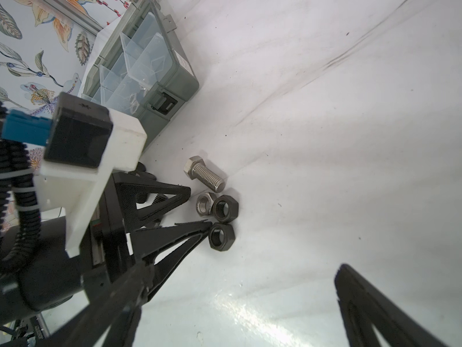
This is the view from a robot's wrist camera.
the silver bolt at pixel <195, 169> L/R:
left
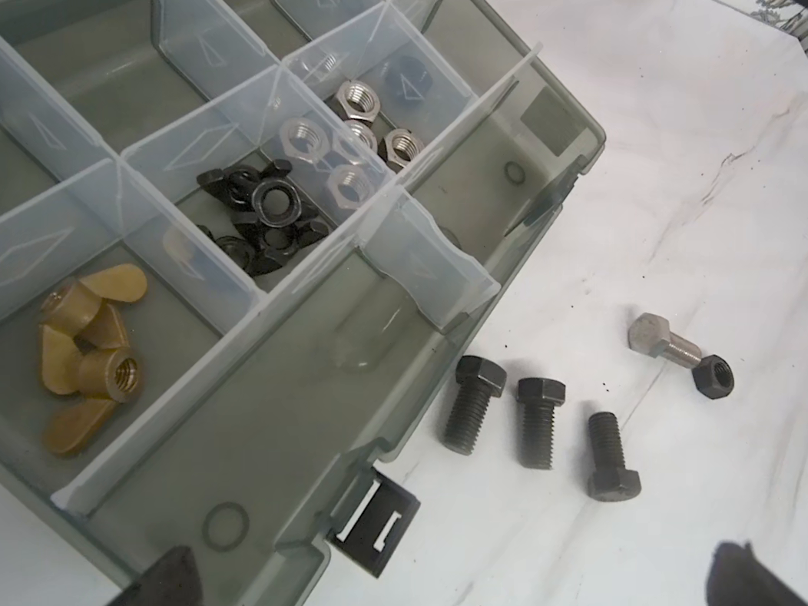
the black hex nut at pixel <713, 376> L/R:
right
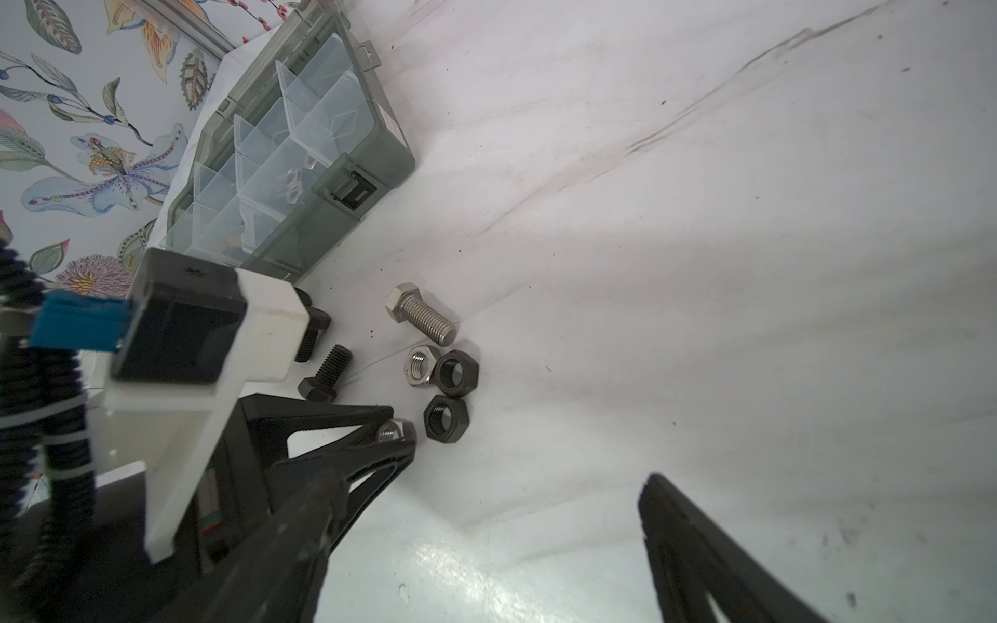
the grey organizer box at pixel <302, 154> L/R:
left
